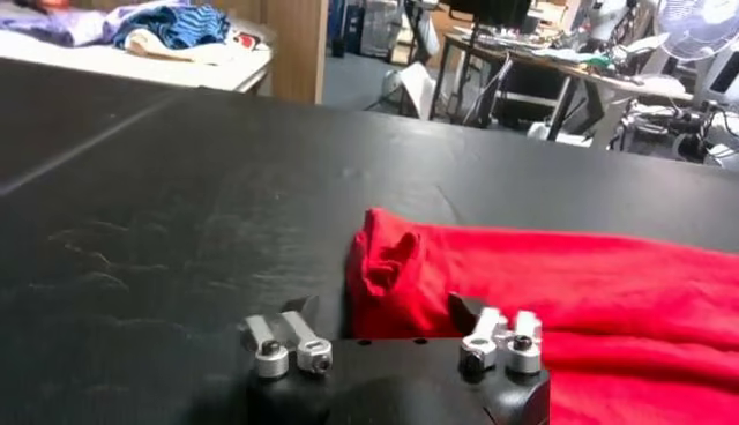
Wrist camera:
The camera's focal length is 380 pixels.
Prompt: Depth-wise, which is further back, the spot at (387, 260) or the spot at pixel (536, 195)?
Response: It would be the spot at pixel (536, 195).

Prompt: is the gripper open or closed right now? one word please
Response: open

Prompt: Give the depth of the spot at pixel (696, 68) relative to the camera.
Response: 171.8 centimetres.

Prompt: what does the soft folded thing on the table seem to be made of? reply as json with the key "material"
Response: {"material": "fabric"}

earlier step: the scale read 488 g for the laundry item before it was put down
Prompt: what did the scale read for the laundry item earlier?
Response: it read 488 g

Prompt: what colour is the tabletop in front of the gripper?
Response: black or very dark grey

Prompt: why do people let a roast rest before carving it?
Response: resting helps the meat hold on to its juices, so less runs out when you slice it.

